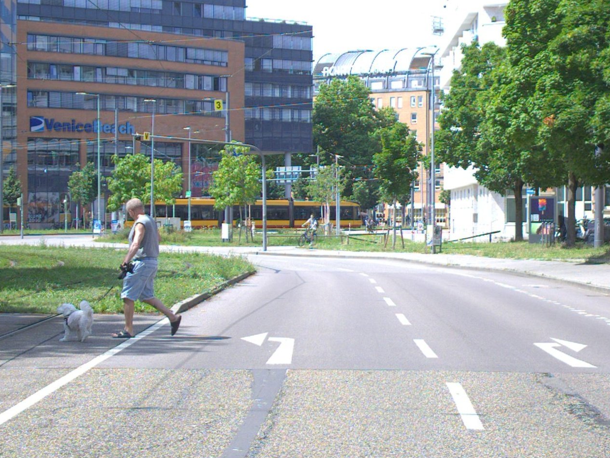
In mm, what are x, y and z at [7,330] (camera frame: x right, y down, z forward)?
(-3730, 1260, 20852)

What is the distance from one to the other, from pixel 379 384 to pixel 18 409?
11.3ft

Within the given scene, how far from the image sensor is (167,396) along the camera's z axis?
13757mm

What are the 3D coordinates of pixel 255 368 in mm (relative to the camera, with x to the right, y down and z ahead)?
(-484, 1355, 16285)

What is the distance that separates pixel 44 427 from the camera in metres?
11.9

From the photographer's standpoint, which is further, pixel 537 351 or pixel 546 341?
pixel 546 341

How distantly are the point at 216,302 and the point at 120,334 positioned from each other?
7.76m

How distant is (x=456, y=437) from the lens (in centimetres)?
1161

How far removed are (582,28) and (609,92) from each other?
2.05 m

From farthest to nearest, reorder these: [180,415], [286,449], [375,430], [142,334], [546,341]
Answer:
[546,341] > [142,334] > [180,415] > [375,430] > [286,449]

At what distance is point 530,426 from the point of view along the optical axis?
12.3 meters

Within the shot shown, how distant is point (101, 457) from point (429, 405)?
11.9ft

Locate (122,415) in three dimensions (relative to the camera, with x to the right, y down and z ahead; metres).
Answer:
(-1.38, 1.40, 12.57)

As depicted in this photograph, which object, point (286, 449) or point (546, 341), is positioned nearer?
point (286, 449)

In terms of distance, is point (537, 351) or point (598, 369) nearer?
point (598, 369)

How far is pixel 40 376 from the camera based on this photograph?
1541 cm

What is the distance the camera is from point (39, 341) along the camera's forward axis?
19441 millimetres

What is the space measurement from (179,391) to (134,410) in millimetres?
1298

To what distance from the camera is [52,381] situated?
14904mm

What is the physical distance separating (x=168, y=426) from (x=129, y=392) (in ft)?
7.12

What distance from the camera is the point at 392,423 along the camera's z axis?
40.2ft

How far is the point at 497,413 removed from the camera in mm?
13031

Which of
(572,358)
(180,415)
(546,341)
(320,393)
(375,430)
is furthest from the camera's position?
(546,341)
